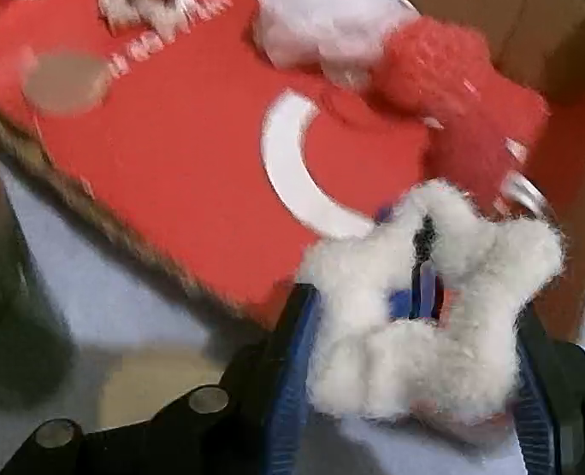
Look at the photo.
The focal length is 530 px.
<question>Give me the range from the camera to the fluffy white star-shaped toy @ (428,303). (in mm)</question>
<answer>Roughly 122 mm.</answer>
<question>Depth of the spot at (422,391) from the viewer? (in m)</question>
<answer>It's 0.095 m away.</answer>
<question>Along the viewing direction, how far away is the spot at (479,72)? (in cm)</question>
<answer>Roughly 28.7 cm from the viewpoint.</answer>
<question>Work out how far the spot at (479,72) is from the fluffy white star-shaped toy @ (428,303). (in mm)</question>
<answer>approx 215 mm</answer>
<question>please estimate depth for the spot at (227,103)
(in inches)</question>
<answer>Roughly 11.5 in.</answer>
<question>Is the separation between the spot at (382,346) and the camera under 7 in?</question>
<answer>yes</answer>
